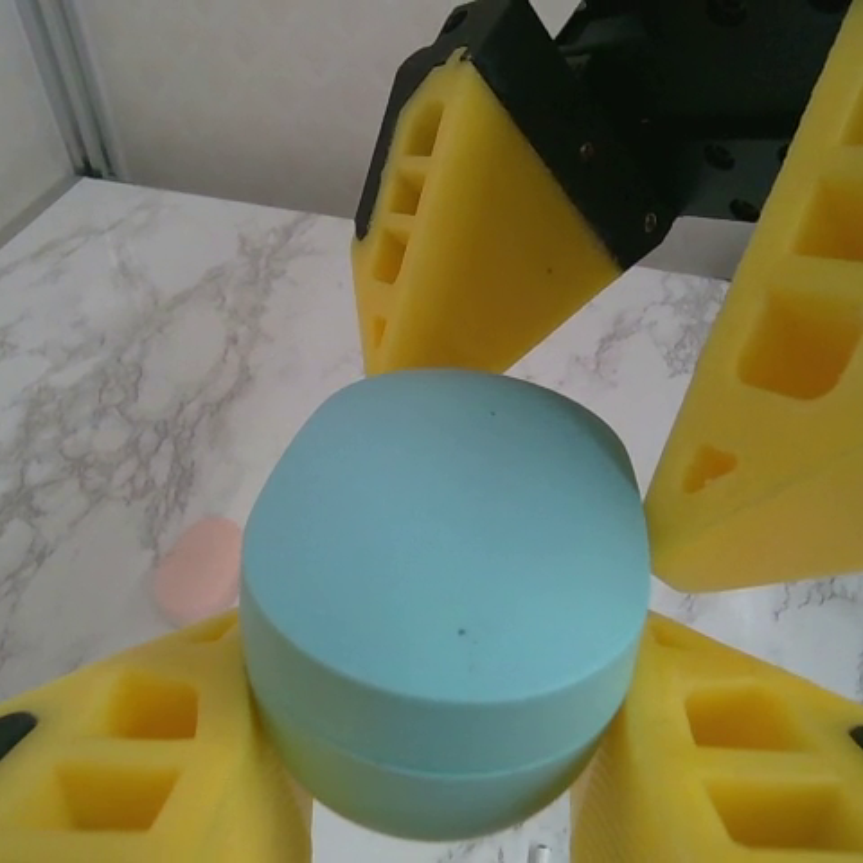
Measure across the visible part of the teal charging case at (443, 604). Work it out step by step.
Real size ≈ 3.7 cm
Edge pixels: (241, 604), (646, 604)
Size in pixels = 646 − 241 = 405 px
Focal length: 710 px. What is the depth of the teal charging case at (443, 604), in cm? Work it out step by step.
Distance = focal length × real size / size in pixels = 710 × 3.7 / 405 = 6.5 cm
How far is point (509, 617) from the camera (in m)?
0.060
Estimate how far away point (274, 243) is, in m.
0.627
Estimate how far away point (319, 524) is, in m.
0.067
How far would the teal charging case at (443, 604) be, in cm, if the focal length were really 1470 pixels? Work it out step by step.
Distance = focal length × real size / size in pixels = 1470 × 3.7 / 405 = 13.4 cm
